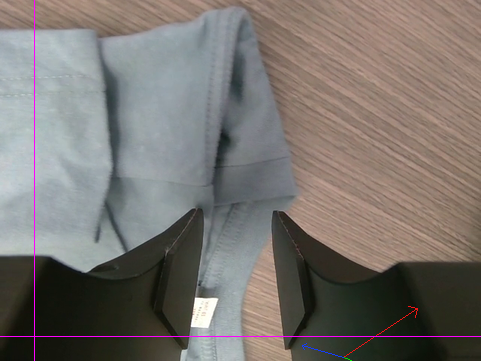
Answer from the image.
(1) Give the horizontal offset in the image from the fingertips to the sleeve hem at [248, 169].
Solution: 0.6 cm to the right
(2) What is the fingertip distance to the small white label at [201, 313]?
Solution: 7.1 cm
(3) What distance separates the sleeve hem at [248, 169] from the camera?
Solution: 15.6 cm
